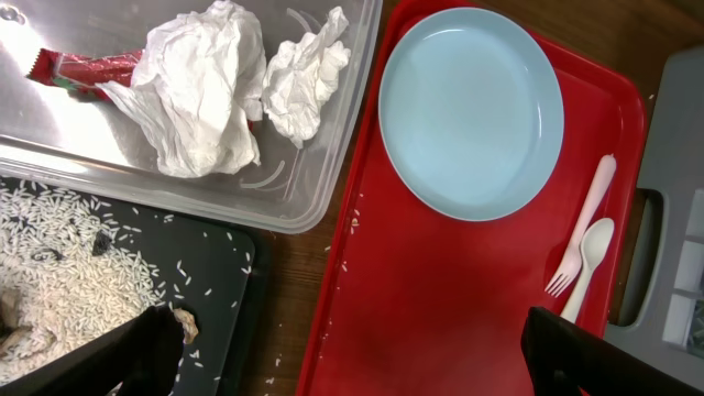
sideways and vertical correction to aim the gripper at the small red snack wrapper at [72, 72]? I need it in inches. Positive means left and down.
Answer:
(+7.0, -1.8)
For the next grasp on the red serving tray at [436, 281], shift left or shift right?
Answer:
right
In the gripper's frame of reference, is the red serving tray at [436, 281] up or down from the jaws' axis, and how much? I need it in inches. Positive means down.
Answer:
+5.3
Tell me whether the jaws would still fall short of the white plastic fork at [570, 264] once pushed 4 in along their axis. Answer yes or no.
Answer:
yes
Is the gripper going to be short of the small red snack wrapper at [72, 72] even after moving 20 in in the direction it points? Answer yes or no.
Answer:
no
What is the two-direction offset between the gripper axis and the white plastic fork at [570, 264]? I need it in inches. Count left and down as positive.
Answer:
(-8.5, +5.5)
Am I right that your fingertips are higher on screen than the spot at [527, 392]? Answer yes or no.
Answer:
yes
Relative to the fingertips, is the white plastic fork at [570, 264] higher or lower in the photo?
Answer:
higher
